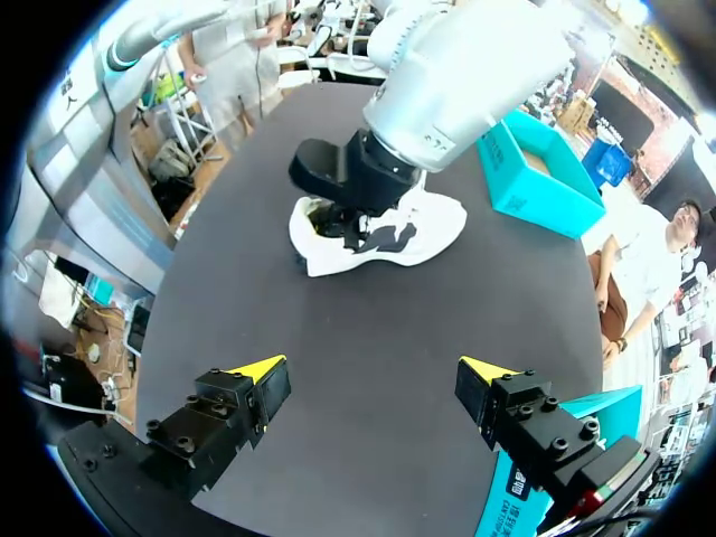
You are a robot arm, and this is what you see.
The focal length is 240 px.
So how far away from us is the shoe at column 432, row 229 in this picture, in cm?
around 35.0 centimetres
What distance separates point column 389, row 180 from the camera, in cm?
around 21.0 centimetres
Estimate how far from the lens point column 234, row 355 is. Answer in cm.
around 29.2 centimetres
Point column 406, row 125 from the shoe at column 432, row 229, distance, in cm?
around 21.0 centimetres
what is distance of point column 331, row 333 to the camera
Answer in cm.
around 32.4 centimetres
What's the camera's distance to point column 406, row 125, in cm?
around 15.6 centimetres
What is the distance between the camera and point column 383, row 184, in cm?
around 21.3 centimetres
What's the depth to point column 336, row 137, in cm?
around 51.5 centimetres
